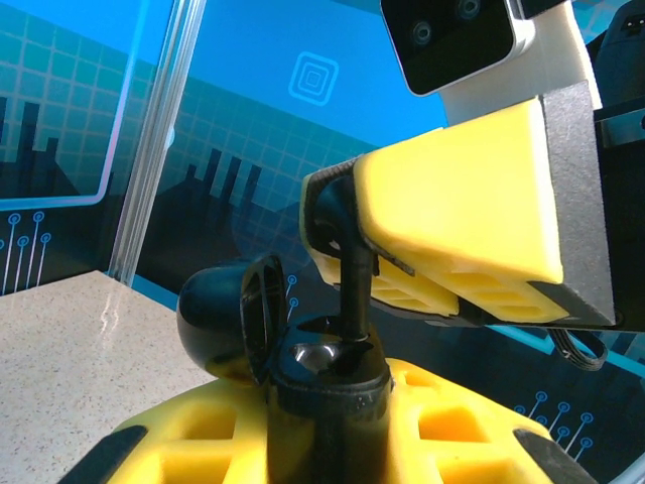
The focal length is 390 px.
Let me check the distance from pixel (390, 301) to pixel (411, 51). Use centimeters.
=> 9.4 centimeters
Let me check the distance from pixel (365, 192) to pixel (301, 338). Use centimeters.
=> 3.0 centimeters
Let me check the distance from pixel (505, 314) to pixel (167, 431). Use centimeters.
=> 8.3 centimeters
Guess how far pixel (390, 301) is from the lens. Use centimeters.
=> 12.2 centimeters
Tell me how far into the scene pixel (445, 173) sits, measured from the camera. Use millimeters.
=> 72 millimeters
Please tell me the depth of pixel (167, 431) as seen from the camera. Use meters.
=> 0.061 meters
